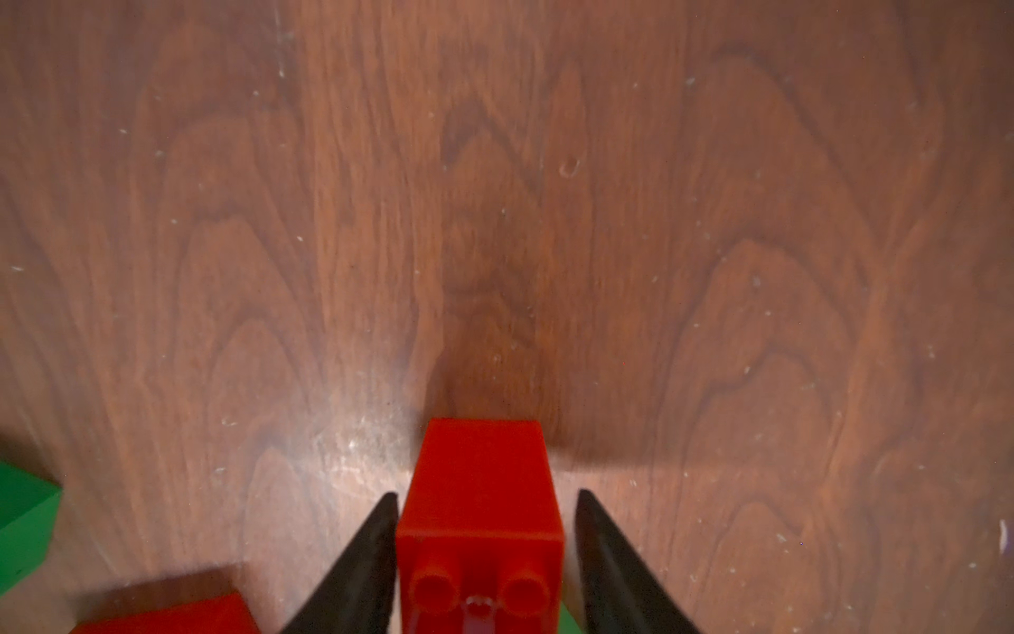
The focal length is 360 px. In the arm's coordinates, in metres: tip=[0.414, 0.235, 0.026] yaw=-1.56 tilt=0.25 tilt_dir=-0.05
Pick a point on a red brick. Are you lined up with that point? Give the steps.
Red brick: pixel (479, 454)
Spot straight below the gripper: (491, 513)
Offset right in the image ~ -0.004 m
Offset up in the image ~ 0.018 m
Image right, in the arm's axes = (cos(yaw), sin(yaw)) = (cos(-1.56), sin(-1.56)) = (0.011, -1.000)
Image up, in the arm's axes = (-sin(yaw), cos(yaw)) = (1.000, 0.011)
Move = offset right * image right + offset up * image up = -0.004 * (0.011, -1.000) + 0.018 * (1.000, 0.011) = (0.018, 0.004) m
Goal = tip + move = (0.414, 0.235) + (0.018, 0.004) = (0.432, 0.239) m
Distance to move = sqrt(0.018**2 + 0.004**2) = 0.018 m
Lined up (within 0.02 m)? 0.018 < 0.02, so yes
